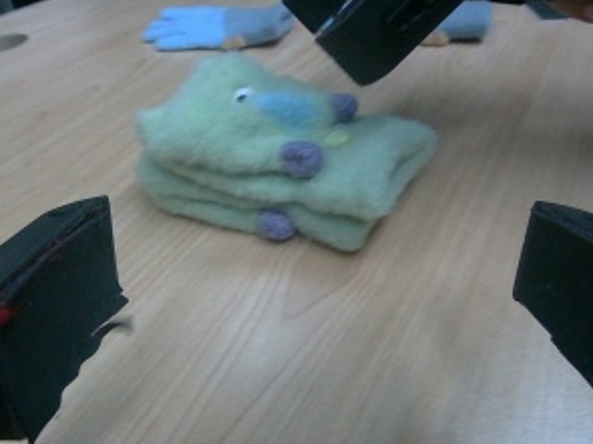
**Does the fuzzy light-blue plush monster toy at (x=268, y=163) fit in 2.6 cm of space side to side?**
No.

